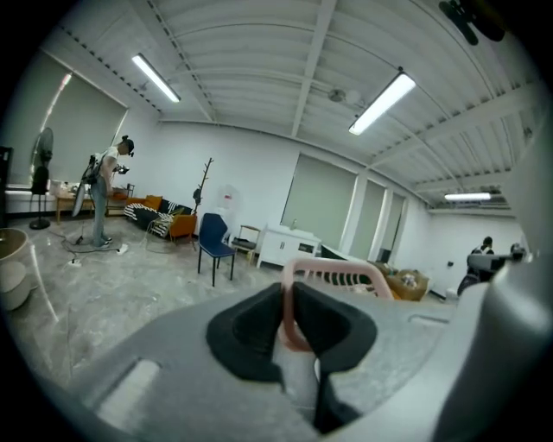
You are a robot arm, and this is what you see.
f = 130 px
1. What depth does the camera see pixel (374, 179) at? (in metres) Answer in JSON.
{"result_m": 2.890}
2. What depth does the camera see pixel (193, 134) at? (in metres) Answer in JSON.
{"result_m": 2.456}
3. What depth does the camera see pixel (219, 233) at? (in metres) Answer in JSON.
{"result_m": 1.767}
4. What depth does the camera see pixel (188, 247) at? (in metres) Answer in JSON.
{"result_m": 2.079}
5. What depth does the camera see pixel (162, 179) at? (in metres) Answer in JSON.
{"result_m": 2.452}
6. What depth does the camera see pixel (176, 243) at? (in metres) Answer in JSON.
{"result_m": 2.007}
